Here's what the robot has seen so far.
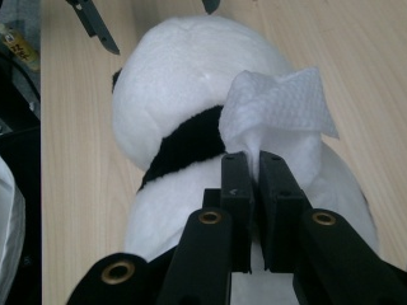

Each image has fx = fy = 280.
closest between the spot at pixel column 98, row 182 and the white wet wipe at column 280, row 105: the white wet wipe at column 280, row 105
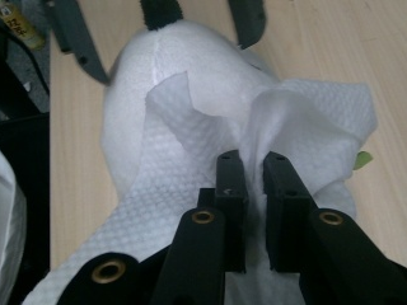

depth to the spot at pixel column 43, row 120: 49.0 cm
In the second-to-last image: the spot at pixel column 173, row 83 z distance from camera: 15.8 cm
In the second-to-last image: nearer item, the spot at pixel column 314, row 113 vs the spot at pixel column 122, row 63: the spot at pixel column 314, row 113
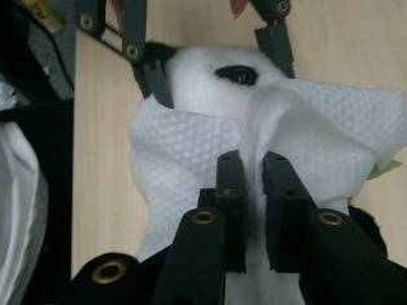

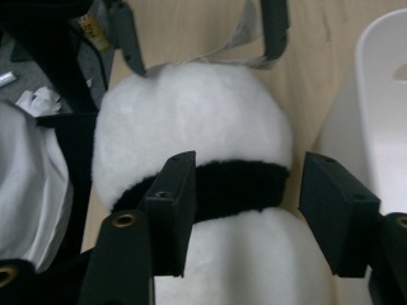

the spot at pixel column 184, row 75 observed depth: 17.2 cm
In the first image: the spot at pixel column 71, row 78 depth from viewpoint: 31.5 cm
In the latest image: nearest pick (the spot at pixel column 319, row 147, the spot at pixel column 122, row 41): the spot at pixel column 122, row 41
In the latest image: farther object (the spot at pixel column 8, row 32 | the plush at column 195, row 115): the spot at pixel column 8, row 32
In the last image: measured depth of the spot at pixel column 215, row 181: 15.8 cm
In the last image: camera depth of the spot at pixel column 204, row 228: 15.1 cm
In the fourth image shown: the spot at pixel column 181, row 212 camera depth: 7.5 cm
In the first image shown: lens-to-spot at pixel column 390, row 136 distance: 25.0 cm
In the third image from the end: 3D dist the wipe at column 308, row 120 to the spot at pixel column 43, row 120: 49.5 cm
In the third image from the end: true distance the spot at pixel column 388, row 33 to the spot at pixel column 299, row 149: 25.7 cm
